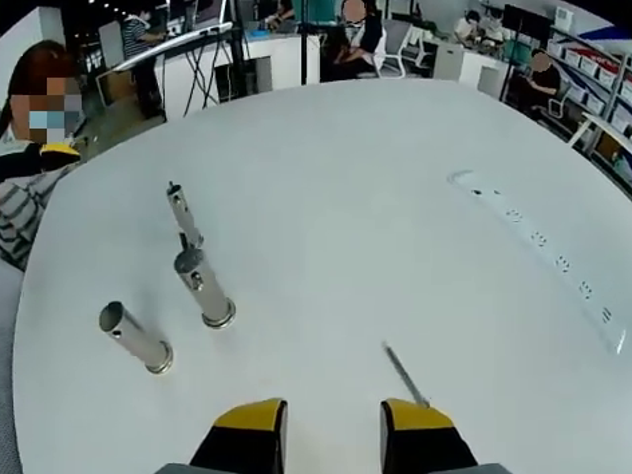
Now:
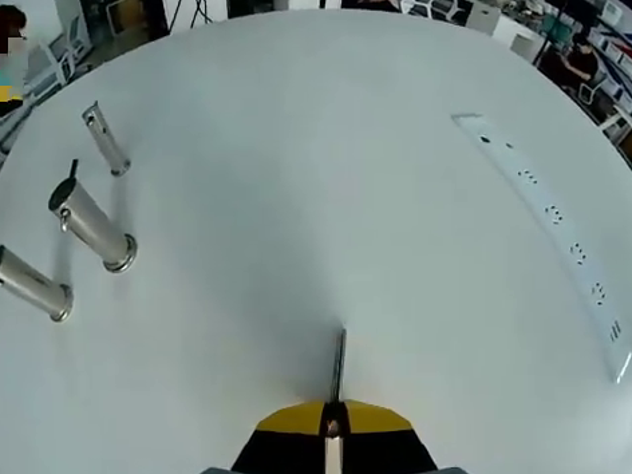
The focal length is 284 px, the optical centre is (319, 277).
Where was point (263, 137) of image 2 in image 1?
[313, 215]
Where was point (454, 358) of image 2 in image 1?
[484, 355]
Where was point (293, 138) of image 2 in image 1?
[338, 215]
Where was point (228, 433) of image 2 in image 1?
[338, 435]
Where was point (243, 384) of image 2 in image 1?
[345, 397]
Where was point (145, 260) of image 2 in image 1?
[240, 317]
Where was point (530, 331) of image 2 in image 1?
[535, 329]
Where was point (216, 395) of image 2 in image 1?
[325, 409]
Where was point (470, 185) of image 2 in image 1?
[472, 232]
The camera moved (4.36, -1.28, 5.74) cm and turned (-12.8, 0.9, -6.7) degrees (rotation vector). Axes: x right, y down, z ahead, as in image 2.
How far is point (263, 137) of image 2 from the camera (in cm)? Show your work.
Same point in image 1: (313, 215)
Lens distortion: too large to triangulate
Depth by eye ~ 19.2 cm
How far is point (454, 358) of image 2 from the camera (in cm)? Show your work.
Same point in image 1: (484, 355)
Lens distortion: too large to triangulate
Depth by eye ~ 13.7 cm
